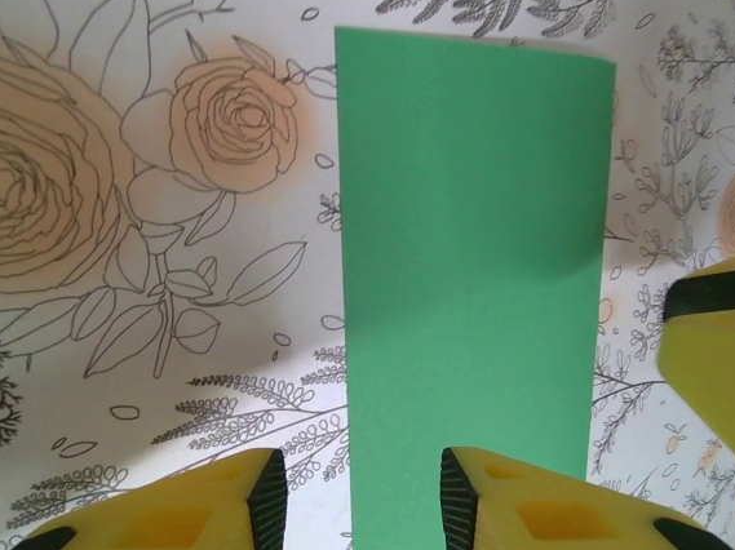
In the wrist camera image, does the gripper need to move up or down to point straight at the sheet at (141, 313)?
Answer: Up.
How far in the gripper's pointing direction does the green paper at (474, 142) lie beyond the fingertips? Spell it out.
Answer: Seven centimetres.
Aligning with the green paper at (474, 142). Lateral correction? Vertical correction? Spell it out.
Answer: Three centimetres right and five centimetres up.
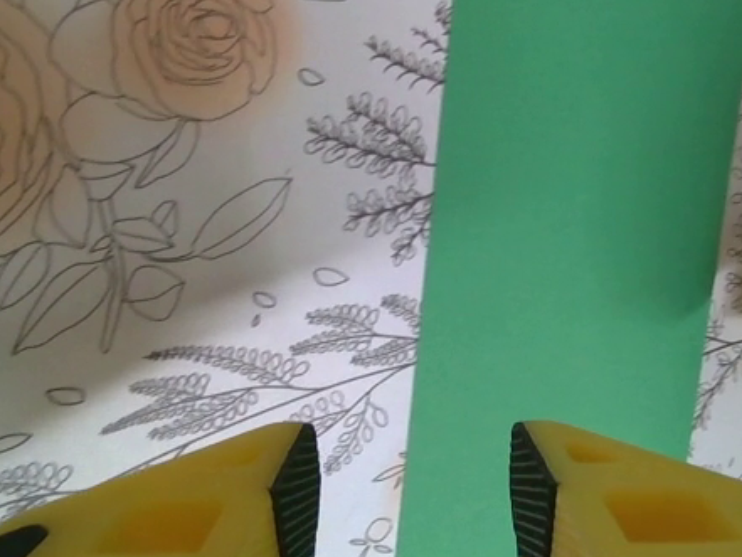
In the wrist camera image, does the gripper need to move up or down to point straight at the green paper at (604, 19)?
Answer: Up.
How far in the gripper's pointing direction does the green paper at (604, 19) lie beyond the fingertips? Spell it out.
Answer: Nine centimetres.
